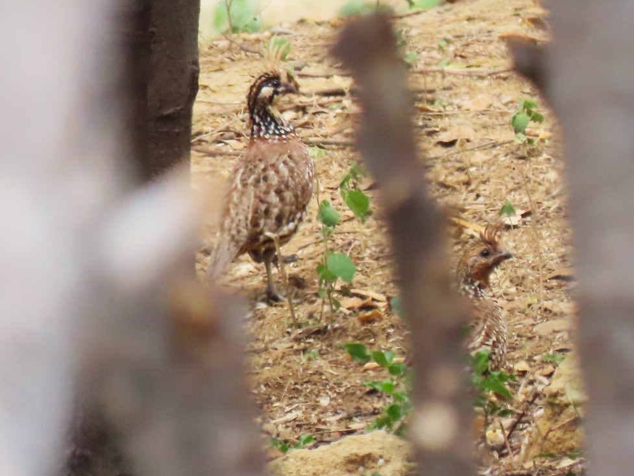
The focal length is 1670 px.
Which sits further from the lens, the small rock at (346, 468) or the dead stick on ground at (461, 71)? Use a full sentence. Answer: Between the dead stick on ground at (461, 71) and the small rock at (346, 468), the object deeper in the scene is the dead stick on ground.
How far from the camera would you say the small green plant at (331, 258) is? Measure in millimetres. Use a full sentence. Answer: The small green plant at (331, 258) sits 1311 mm from the camera.
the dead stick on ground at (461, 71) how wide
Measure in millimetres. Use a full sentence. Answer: The width across the dead stick on ground at (461, 71) works out to 6 mm.
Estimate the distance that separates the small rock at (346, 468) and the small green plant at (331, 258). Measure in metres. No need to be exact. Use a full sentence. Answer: The small rock at (346, 468) and the small green plant at (331, 258) are 0.22 m apart.
